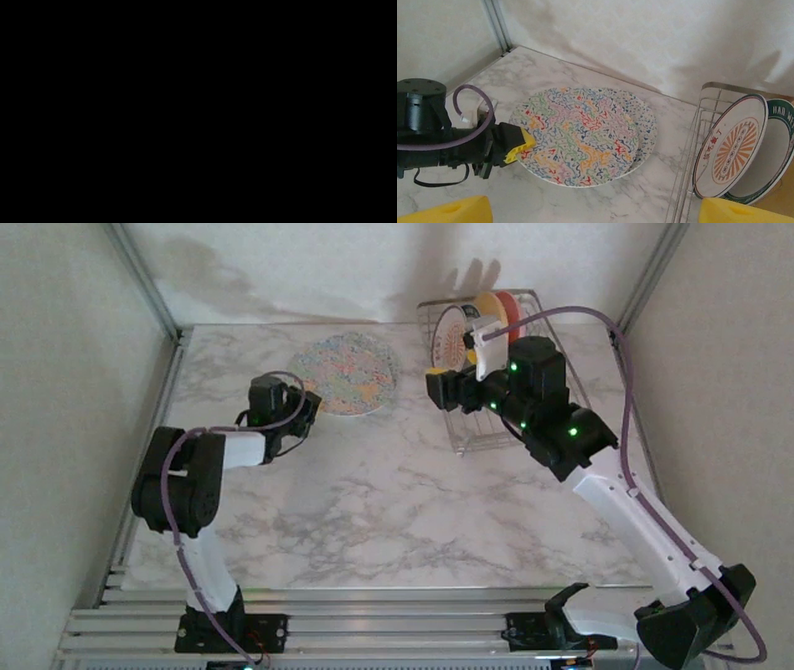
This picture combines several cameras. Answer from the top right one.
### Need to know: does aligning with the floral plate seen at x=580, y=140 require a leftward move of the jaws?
yes

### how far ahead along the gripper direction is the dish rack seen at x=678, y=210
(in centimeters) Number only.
26.1

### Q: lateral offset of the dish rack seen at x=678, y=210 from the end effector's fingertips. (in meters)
right 0.140

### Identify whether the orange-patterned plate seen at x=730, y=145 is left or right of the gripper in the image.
right

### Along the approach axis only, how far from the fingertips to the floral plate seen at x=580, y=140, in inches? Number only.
14.6

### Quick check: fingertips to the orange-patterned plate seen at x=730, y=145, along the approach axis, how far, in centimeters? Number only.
28.2

